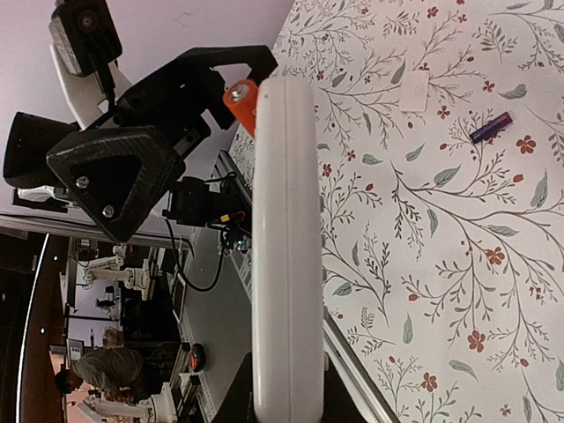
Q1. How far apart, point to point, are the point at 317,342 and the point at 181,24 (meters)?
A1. 0.683m

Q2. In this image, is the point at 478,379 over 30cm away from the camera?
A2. No

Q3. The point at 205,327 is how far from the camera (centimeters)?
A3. 69.4cm

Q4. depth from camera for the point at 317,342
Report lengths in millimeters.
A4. 62mm

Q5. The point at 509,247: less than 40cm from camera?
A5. Yes

